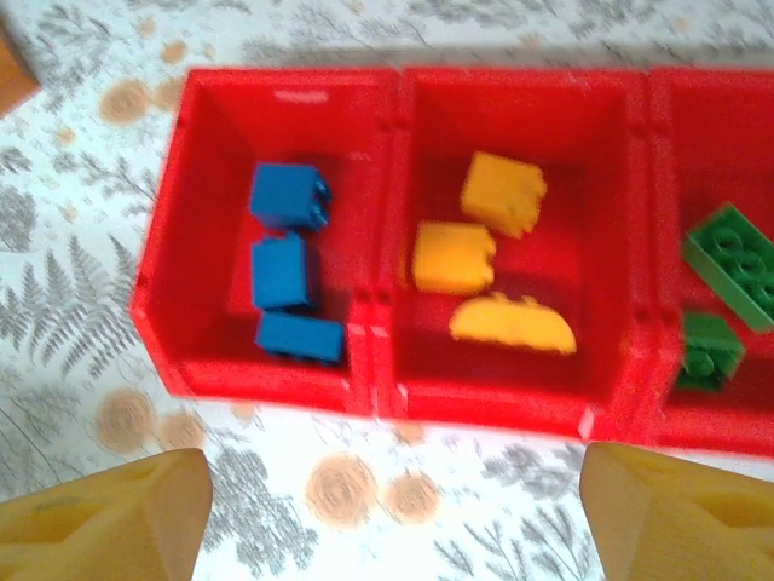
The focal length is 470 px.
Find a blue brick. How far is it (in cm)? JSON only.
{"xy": [286, 333], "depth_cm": 26.4}
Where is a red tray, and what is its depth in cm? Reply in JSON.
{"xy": [641, 151], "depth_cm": 21.7}
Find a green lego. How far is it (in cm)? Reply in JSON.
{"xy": [714, 356], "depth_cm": 24.0}
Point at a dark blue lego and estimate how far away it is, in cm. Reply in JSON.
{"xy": [292, 194], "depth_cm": 28.4}
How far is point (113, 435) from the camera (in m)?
0.298
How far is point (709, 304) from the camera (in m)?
0.268
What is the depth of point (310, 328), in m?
0.262
